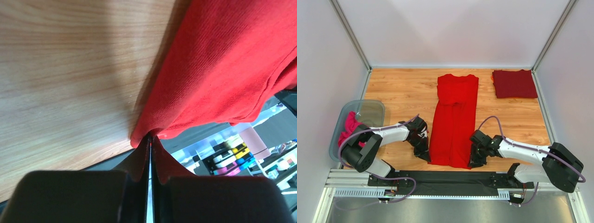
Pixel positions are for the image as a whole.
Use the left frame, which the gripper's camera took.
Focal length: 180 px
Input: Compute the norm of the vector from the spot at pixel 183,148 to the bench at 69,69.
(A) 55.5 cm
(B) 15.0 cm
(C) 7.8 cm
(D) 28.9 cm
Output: D
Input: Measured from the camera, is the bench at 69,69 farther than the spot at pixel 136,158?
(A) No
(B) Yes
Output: A
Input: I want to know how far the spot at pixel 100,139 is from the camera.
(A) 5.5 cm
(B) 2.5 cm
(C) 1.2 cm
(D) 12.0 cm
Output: D
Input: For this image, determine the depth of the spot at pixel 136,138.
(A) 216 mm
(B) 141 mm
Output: B
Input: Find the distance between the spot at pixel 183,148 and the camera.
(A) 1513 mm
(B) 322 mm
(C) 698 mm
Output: B
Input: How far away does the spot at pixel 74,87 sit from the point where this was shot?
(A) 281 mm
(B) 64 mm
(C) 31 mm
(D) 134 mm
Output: B
